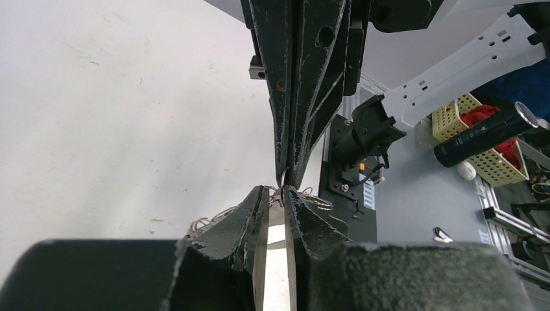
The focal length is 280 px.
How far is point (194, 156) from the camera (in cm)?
43.0
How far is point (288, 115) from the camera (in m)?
0.152
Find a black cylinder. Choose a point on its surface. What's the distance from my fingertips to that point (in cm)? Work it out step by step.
Where the fingertips would meet: at (275, 192), depth ≈ 14.9 cm
Black cylinder: at (510, 122), depth ≈ 61.5 cm
Forward = object depth − fingertip depth = 61.5 − 14.9 = 46.6 cm
Right of the fingertips ≈ 51.5 cm
Down from the fingertips ≈ -9.6 cm
Straight-line distance = √(forward² + right² + down²) = √(46.6² + 51.5² + (-9.6)²) = 70.1 cm
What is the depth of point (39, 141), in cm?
34.3
